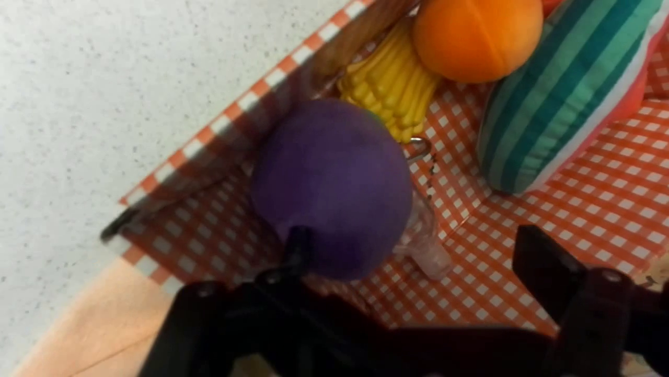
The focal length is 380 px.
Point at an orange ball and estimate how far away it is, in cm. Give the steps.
Pixel: (478, 39)
Edge pixels: (413, 41), (538, 41)
Apparent size = 538 - 413 = 125 px
True size ≈ 5.6 cm
Depth = focal length · true size / apparent size = 380 · 5.6 / 125 = 17.0 cm
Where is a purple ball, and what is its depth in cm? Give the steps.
Pixel: (334, 173)
Edge pixels: (280, 125), (391, 251)
Apparent size = √((391 - 280)² + (251 - 125)²) = 168 px
True size ≈ 7.2 cm
Depth = focal length · true size / apparent size = 380 · 7.2 / 168 = 16.3 cm
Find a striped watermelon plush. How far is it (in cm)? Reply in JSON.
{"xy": [564, 89], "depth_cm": 17.8}
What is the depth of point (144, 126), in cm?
19.6
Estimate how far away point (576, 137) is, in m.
0.18
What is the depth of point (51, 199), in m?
0.20
